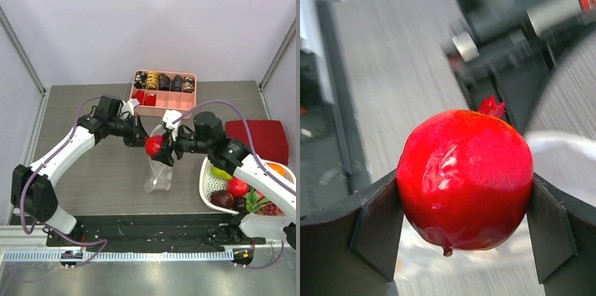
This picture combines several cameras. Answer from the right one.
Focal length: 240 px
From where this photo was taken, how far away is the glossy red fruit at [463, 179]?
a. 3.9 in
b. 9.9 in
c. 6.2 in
a. 3.9 in
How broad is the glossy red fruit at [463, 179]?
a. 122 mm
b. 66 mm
b. 66 mm
